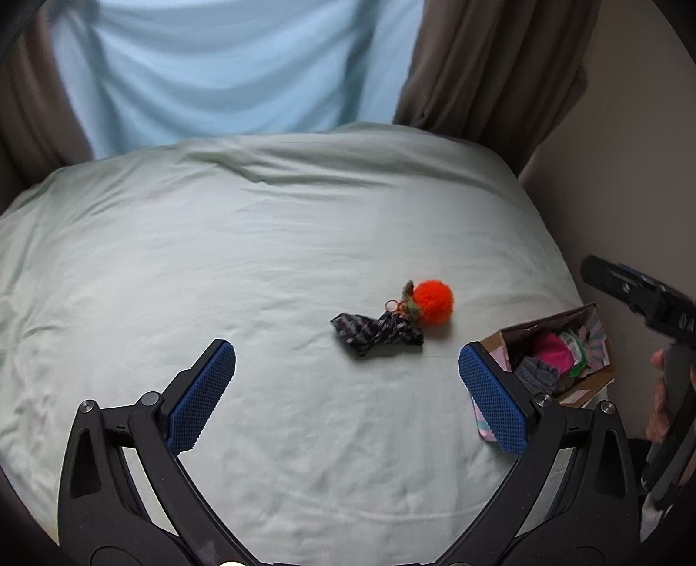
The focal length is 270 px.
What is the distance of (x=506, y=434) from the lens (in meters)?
0.064

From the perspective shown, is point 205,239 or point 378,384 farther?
point 205,239

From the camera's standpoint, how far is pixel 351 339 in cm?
36.5

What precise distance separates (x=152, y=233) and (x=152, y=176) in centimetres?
19.2

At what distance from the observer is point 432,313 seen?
0.387m

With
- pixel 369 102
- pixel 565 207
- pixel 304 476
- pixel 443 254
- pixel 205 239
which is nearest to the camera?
pixel 304 476

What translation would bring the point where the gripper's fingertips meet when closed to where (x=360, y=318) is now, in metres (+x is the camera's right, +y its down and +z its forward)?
(0.019, 0.031, 0.255)

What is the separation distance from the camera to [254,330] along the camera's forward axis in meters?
0.373

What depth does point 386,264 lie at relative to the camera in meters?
0.471

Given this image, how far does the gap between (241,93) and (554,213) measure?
109.6 centimetres

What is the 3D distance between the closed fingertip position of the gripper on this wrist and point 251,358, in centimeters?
27.3

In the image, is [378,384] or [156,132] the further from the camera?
[156,132]

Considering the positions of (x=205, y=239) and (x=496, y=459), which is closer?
(x=496, y=459)

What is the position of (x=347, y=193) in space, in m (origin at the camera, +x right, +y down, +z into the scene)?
(0.001, -0.167, 0.544)

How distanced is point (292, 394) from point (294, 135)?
543 millimetres

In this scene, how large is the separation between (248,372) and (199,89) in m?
0.829

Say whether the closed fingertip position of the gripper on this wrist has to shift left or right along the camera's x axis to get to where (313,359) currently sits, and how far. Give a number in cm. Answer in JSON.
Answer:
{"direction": "left", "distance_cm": 4.8}

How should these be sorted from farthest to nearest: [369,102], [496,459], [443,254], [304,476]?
[369,102] > [443,254] > [496,459] > [304,476]

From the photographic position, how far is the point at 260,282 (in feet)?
1.355

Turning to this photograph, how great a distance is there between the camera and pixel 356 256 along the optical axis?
0.470m

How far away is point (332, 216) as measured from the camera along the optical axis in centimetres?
50.6

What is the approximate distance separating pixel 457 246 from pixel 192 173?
60.7cm

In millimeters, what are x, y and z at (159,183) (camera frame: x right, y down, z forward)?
(-436, -209, 481)

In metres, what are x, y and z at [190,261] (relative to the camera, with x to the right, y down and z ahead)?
(-0.273, -0.022, 0.409)

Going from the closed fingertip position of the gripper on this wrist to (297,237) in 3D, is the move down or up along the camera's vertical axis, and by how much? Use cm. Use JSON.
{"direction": "up", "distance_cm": 9.9}

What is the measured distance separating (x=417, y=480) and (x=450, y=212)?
0.536m

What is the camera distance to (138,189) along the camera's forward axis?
0.464m
